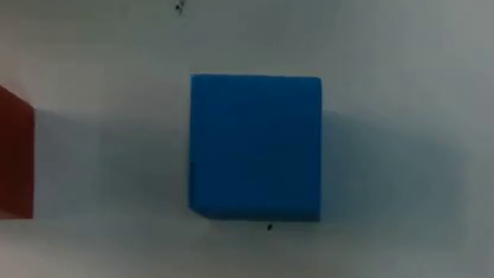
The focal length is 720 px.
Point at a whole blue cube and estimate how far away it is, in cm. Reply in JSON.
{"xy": [257, 143], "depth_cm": 26.8}
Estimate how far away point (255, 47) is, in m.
0.323
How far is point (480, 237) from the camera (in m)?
0.313
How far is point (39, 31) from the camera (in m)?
0.325
